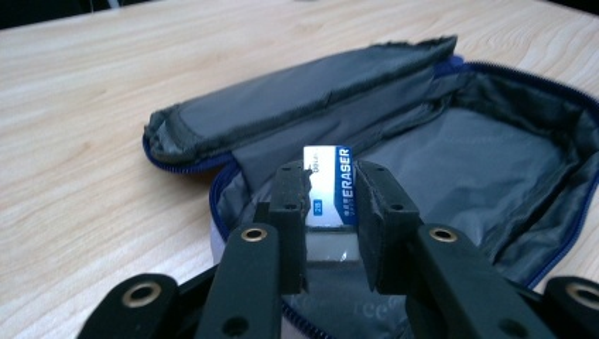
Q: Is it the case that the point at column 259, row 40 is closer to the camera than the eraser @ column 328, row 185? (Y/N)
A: N
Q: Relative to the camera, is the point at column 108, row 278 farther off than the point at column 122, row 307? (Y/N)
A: Y
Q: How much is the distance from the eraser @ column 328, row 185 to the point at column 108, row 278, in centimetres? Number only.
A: 12.1
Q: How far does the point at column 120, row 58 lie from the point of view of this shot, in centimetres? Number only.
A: 28.7
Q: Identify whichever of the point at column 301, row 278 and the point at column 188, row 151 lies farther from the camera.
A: point at column 188, row 151
